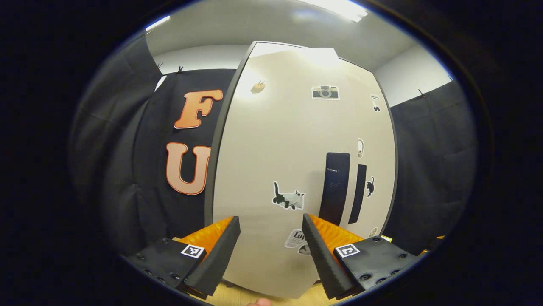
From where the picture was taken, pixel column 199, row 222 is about 65 cm away.
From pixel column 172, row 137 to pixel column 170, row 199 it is 44 cm.
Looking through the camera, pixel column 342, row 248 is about 6 cm away.
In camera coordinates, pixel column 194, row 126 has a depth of 69 cm.
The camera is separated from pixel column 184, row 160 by 65 cm.
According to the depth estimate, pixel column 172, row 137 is 65 cm from the camera.
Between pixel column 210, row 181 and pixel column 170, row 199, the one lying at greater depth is pixel column 170, row 199.
